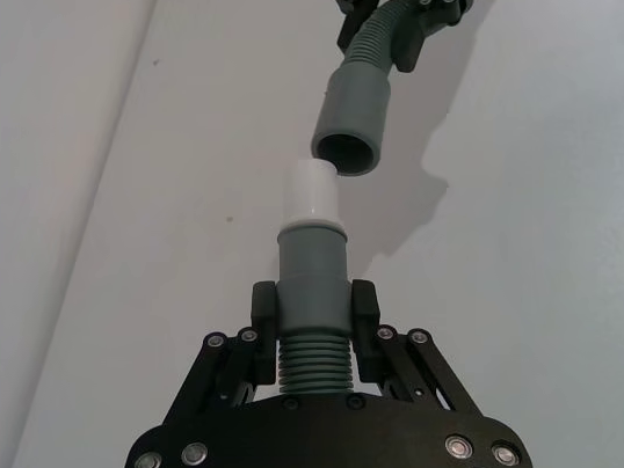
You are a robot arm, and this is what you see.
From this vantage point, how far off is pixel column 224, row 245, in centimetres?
That's 34.9 cm.
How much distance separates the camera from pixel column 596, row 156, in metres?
Around 0.306 m.
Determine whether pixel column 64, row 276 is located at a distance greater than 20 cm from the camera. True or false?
true
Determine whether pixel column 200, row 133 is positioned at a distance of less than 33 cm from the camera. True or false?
false
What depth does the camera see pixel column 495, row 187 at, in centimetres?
The camera is 31.3 cm from pixel column 495, row 187.
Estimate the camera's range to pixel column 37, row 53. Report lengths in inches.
Around 18.1 in.
